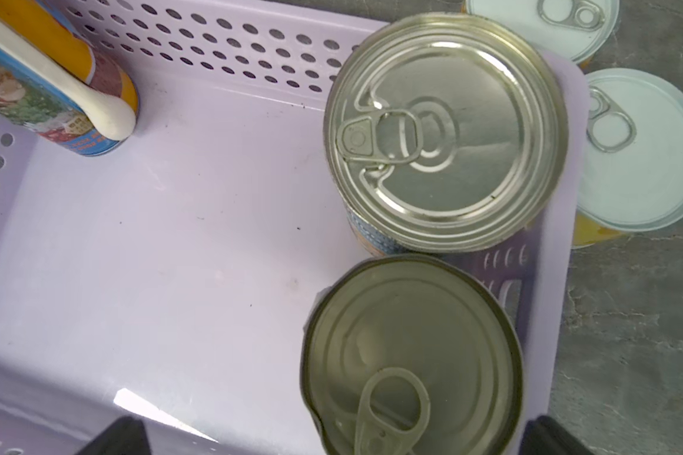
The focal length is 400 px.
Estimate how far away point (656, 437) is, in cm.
21.8
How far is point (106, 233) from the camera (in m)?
0.264
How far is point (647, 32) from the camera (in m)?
0.258
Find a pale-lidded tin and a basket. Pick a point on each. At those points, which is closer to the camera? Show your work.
Pale-lidded tin: pixel (447, 112), depth ≈ 14.3 cm
Basket: pixel (89, 289), depth ≈ 25.9 cm
Comparison: 14.3 < 25.9
Closer to the camera: pale-lidded tin
